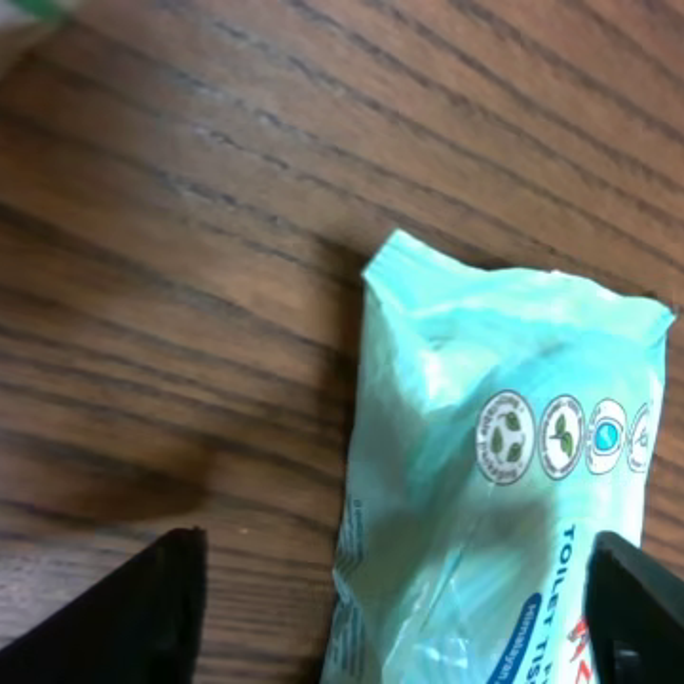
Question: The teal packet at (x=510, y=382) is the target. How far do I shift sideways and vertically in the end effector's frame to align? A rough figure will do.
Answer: Right 20 mm and up 21 mm

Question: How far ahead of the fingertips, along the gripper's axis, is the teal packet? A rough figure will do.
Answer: Around 21 mm

